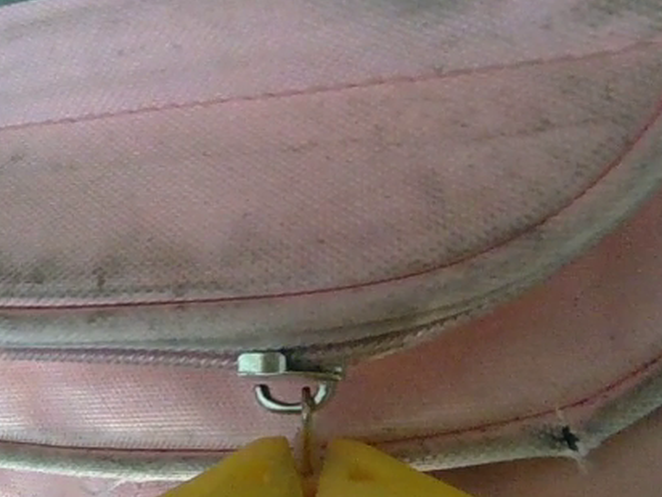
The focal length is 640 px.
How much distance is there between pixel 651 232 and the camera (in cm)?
8.9

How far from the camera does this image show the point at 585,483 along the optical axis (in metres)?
0.099

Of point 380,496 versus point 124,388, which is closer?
point 380,496

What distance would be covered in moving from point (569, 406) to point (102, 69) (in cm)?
8.6

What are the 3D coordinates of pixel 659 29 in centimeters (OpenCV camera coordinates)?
(4.2, -2.8, 8.3)

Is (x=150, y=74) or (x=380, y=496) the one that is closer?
(x=380, y=496)

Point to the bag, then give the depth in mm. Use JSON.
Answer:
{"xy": [264, 176], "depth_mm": 94}

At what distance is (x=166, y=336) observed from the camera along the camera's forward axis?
0.093m

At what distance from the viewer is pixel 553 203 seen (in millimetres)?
85

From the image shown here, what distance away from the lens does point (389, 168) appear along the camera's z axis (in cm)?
9.1

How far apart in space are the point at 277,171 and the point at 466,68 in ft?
0.099

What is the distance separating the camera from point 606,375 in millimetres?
91

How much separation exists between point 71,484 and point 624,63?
0.117 meters

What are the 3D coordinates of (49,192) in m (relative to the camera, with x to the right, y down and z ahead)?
(-0.046, -0.009, 0.101)

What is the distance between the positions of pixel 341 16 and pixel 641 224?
0.050 metres

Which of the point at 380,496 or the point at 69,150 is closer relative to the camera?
the point at 380,496

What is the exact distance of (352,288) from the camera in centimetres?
8.9

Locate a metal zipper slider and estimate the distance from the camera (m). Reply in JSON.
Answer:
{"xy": [291, 369], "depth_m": 0.091}

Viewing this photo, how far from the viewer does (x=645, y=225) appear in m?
0.089
